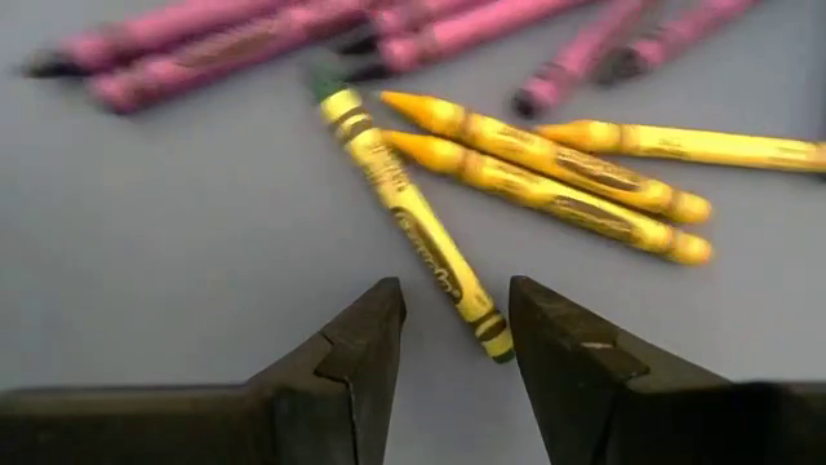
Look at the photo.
Actual length of the yellow crayon at 443,116, please.
A: 96 millimetres
B: 47 millimetres
A: 96 millimetres
How far would I have to move to get from the pink crayon at 164,75 to the purple crayon at 563,71 in a straight line?
A: 194 millimetres
B: 101 millimetres
B: 101 millimetres
What distance is the yellow crayon at 443,116 from the camera at?
A: 63 millimetres
B: 108 millimetres
C: 317 millimetres
D: 185 millimetres
B: 108 millimetres
